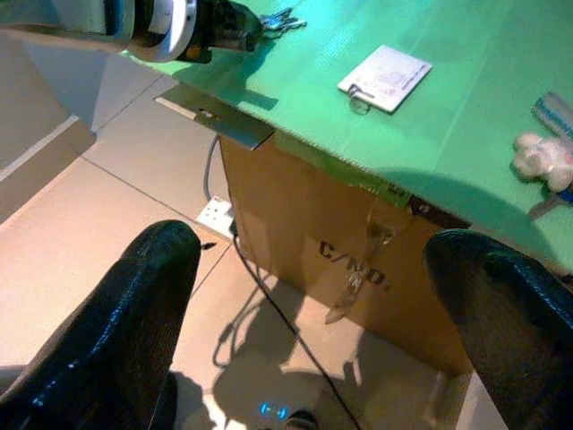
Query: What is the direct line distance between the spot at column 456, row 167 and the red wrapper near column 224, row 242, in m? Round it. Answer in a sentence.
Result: This photo doesn't show any red wrapper.
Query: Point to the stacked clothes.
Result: I can't spot any stacked clothes.
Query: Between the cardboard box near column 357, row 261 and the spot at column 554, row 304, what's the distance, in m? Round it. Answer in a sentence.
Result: The Euclidean distance from the cardboard box near column 357, row 261 to the spot at column 554, row 304 measures 0.47m.
